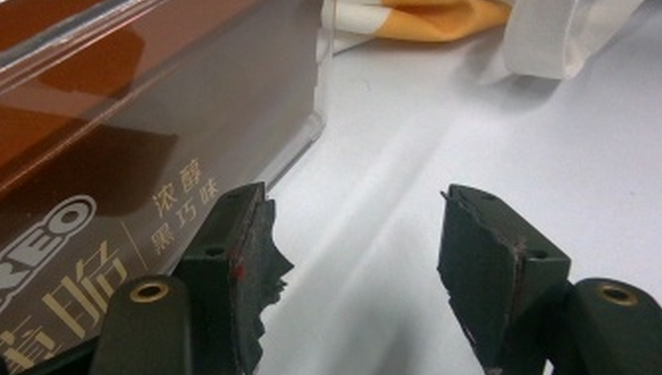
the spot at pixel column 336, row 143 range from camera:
0.161 meters
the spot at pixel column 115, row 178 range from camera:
0.083 meters
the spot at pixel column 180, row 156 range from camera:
0.097 meters
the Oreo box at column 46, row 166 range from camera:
0.069 meters
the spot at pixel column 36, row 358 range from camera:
0.081 meters
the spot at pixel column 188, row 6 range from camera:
0.082 meters
